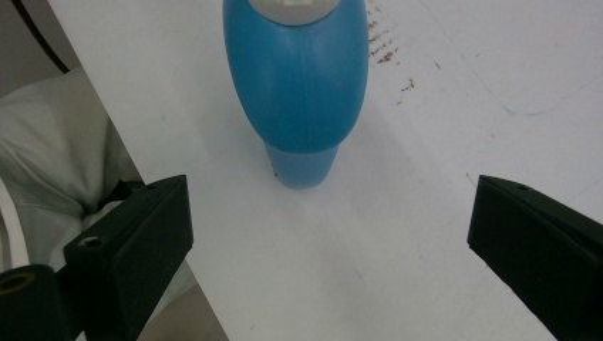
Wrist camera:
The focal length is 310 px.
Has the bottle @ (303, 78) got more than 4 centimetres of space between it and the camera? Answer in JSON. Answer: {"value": true}
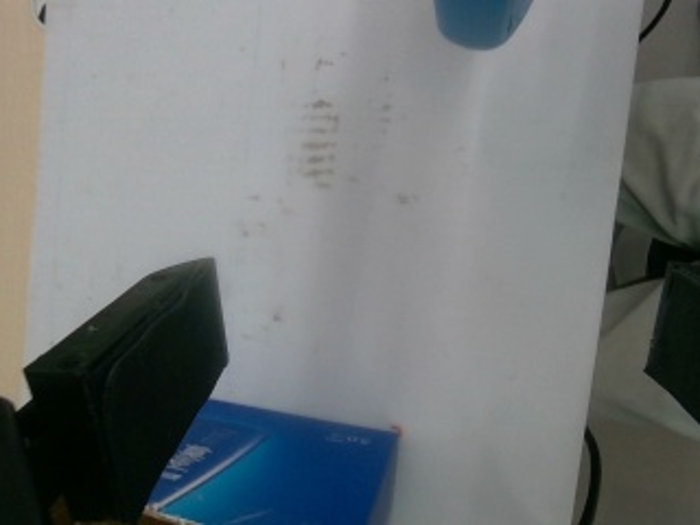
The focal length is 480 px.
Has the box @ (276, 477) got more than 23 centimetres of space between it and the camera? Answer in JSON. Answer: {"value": true}
